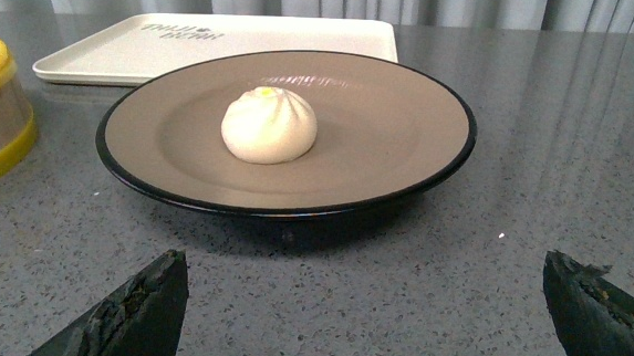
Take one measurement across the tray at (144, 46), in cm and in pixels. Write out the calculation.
Real size ≈ 42.7 cm
Edge pixels: (43, 58), (390, 27)
Apparent size = √((390 - 43)² + (58 - 27)²) = 348 px
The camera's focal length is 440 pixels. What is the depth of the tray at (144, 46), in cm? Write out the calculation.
Distance = focal length · real size / apparent size = 440 · 42.7 / 348 = 54.0 cm
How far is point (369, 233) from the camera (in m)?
0.247
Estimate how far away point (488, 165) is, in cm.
31.5
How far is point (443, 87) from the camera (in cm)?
30.3
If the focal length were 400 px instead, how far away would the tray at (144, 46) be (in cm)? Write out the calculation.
Distance = focal length · real size / apparent size = 400 · 42.7 / 348 = 49.1 cm
